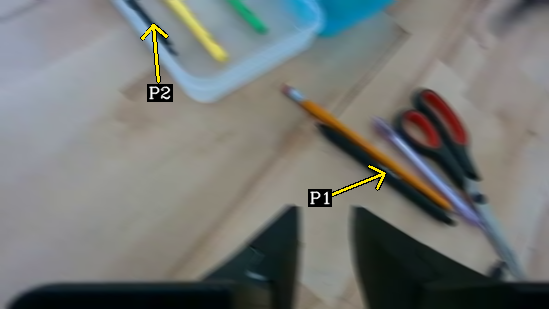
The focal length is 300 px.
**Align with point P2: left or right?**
left

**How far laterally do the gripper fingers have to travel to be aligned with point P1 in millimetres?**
65 mm right

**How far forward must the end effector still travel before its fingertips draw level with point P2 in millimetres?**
approximately 174 mm

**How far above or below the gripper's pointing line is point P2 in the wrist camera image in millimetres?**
81 mm up

